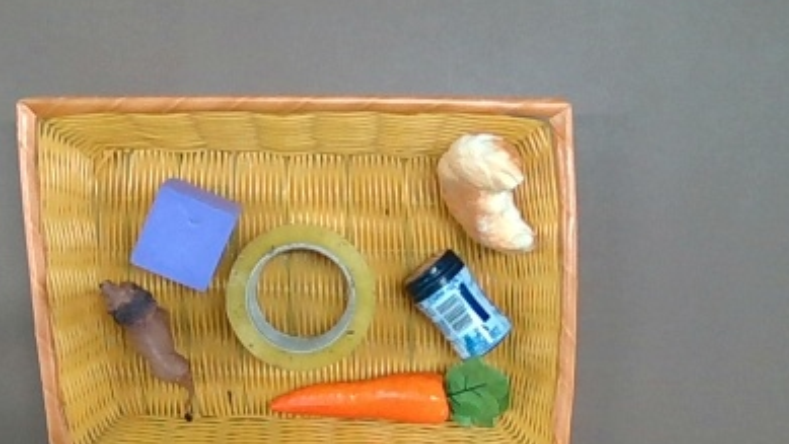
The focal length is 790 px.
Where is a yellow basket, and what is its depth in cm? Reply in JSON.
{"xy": [337, 163], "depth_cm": 61.4}
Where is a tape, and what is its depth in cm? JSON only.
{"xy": [266, 341], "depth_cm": 60.1}
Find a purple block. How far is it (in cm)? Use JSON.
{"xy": [189, 224], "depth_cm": 56.6}
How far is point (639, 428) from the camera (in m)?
0.650
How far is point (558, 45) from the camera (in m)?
0.601
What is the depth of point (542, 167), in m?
0.565
